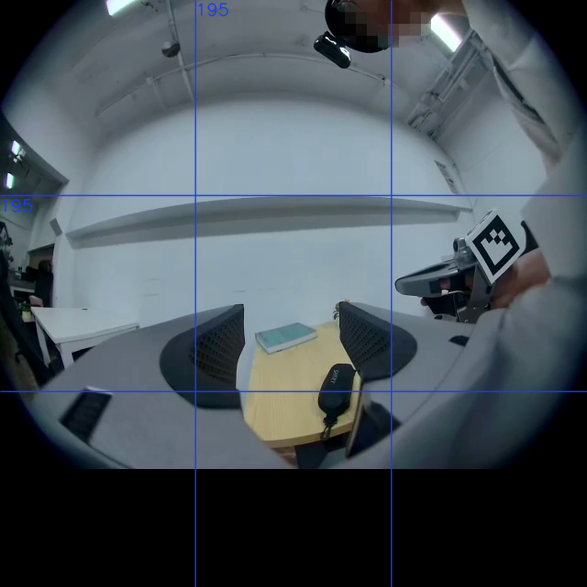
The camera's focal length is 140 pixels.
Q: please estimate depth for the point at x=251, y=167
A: about 804 mm
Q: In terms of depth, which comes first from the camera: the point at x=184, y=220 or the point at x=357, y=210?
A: the point at x=184, y=220
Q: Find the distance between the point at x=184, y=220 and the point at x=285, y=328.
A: about 936 mm
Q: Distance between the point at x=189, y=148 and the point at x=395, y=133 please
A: about 2250 mm
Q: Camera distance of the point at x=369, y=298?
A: about 809 mm
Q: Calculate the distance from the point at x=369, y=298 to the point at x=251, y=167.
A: about 1149 mm
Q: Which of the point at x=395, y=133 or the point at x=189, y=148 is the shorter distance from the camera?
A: the point at x=189, y=148
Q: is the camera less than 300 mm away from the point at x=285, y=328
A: no
